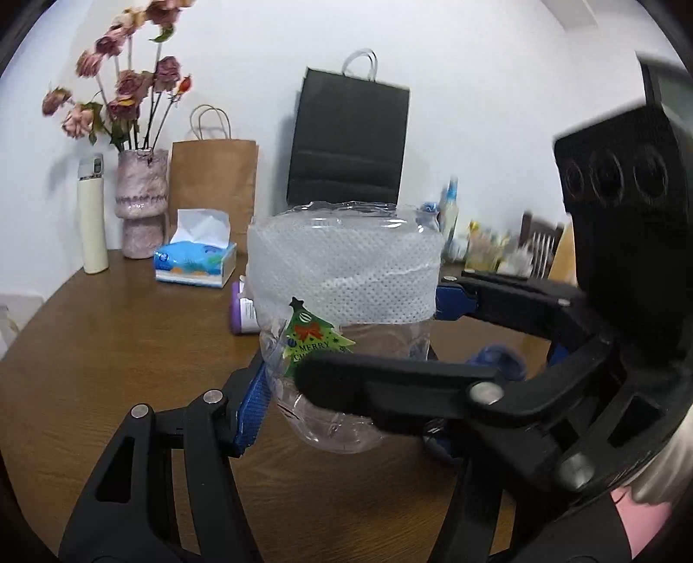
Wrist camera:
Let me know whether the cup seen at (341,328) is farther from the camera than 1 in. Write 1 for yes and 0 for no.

1

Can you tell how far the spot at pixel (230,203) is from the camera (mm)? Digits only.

543

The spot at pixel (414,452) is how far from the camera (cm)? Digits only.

18.7

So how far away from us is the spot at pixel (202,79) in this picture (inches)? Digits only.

17.4

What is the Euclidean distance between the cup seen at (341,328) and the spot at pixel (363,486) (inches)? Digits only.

6.3

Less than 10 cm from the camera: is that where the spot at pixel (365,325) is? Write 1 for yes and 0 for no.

1

